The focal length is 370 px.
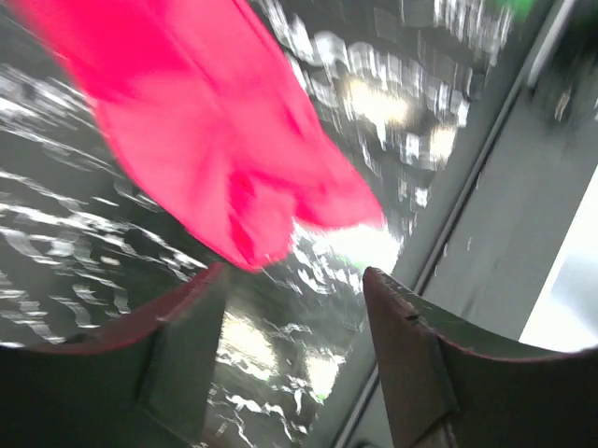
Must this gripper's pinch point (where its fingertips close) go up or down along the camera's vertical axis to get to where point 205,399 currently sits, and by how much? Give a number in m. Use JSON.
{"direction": "down", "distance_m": 0.038}

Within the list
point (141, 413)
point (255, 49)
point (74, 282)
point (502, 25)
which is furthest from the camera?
point (502, 25)

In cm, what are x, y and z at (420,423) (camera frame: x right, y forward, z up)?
(2.8, 8.5, -4.6)

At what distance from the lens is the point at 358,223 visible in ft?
1.251

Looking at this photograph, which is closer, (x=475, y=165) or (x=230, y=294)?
(x=230, y=294)

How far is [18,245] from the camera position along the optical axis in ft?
1.135

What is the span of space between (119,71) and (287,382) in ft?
1.157

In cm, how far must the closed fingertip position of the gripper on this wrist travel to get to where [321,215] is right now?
23.1

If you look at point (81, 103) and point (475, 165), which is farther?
point (475, 165)

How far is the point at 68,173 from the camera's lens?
35.3 centimetres

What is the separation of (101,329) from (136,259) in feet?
0.988

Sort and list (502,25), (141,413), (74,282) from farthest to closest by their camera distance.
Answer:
(502,25), (74,282), (141,413)

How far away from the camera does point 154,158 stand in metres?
0.358

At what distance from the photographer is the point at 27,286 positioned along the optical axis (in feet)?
1.134

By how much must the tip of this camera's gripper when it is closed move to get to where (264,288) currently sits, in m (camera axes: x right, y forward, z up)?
(-0.034, 0.220, -0.043)

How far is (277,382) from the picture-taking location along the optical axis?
1.205ft

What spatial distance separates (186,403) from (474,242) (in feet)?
1.202

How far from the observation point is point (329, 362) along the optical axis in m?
0.373

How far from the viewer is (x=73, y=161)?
0.354 m

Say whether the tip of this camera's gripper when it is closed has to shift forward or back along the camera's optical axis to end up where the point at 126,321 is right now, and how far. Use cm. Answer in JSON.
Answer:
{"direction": "back", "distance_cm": 6.1}

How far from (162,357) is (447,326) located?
0.066m

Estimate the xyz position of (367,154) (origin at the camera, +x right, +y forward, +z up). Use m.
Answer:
(0.071, 0.385, 0.077)

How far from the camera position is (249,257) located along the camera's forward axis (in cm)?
36.4

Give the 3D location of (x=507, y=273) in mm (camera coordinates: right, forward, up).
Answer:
(226, 393, -50)

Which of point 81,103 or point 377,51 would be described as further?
point 377,51

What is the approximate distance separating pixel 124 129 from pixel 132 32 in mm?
97

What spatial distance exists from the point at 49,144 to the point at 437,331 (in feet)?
1.312
